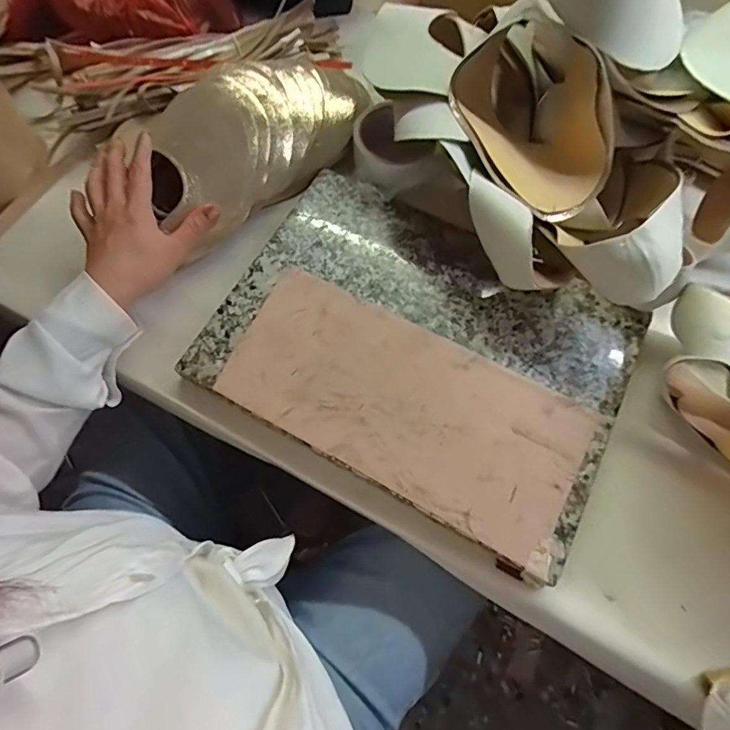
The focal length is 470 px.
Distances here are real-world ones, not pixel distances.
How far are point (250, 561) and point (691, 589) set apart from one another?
0.38 metres

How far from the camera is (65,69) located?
22.08 inches

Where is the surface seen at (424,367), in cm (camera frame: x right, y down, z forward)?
(5.5, 0.2, 44.3)

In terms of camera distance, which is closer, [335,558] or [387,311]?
[387,311]

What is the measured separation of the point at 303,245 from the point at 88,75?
323 millimetres

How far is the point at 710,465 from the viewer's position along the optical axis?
44.3 cm

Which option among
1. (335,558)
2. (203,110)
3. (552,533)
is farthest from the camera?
(335,558)

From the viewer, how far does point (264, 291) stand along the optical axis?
474 millimetres

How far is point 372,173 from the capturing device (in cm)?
50.6

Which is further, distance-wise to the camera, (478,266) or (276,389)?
(478,266)

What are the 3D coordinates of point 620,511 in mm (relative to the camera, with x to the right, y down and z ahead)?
(232, 132, 443)

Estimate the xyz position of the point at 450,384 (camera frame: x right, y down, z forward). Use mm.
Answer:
(78, 17, 438)

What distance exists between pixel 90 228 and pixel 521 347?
440 mm

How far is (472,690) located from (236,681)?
0.91 meters

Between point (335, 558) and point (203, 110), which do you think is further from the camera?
point (335, 558)

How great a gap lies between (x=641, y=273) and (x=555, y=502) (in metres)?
0.20

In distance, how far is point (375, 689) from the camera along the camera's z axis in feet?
1.47

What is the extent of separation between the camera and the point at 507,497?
40.6cm

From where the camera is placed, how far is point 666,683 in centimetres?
38.6

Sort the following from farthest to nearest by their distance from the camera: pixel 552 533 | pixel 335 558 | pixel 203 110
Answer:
pixel 335 558
pixel 203 110
pixel 552 533

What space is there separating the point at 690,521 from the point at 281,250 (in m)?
0.46

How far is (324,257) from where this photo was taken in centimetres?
48.7

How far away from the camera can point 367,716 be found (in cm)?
45.3
